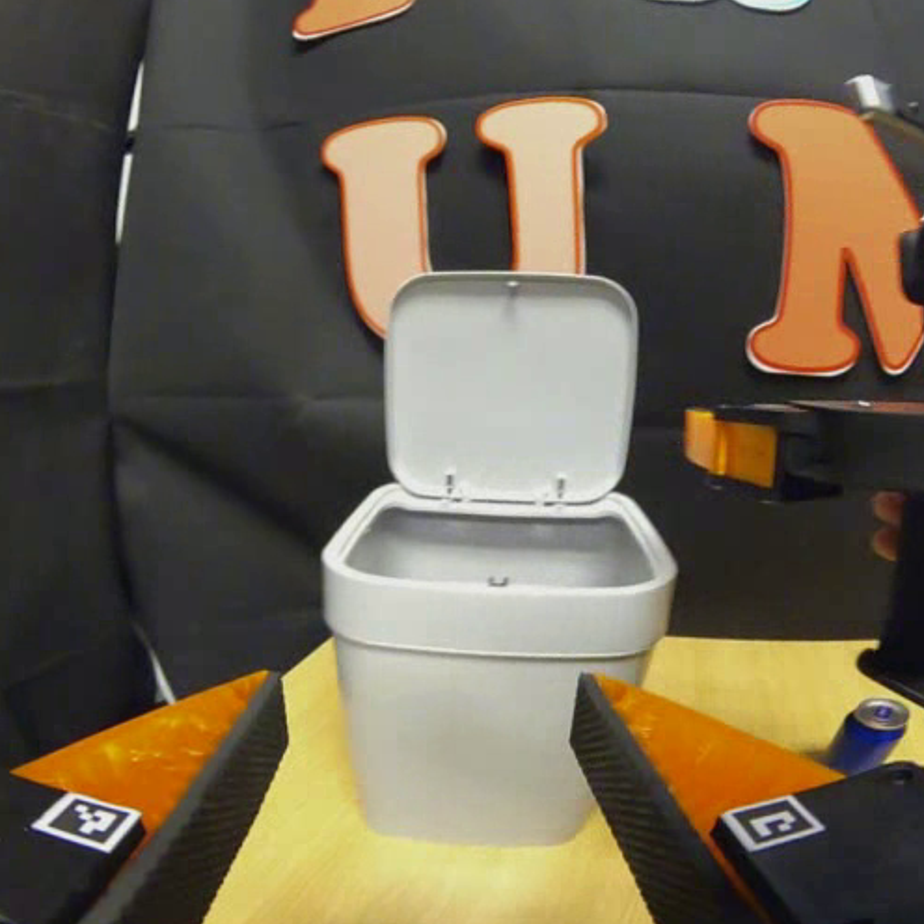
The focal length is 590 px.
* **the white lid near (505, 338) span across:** 22.9 cm
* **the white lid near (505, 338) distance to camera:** 52.7 cm
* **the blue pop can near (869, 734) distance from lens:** 36.1 cm
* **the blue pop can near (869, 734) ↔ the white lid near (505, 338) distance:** 57.4 cm
